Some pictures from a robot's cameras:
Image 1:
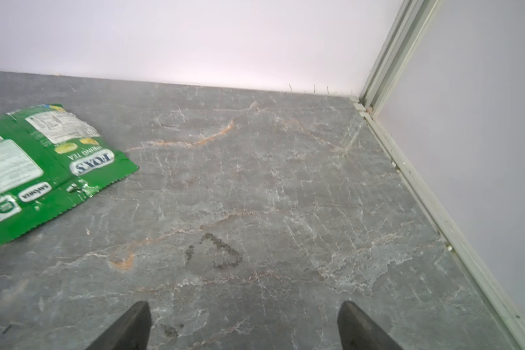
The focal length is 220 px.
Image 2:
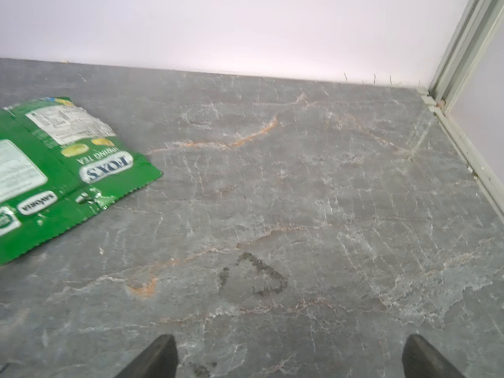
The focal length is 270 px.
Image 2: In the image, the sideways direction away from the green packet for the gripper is right.
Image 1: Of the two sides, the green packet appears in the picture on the left.
